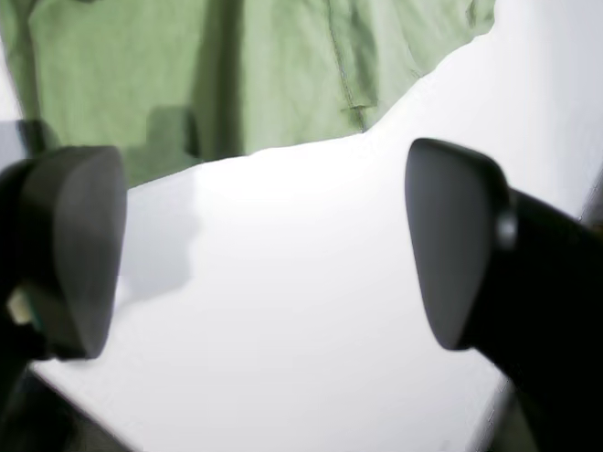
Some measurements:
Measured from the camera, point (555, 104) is 58 cm away.
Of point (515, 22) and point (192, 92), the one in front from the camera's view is point (192, 92).
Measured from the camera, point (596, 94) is 68 cm away.
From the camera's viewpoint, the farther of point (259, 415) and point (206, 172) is point (259, 415).
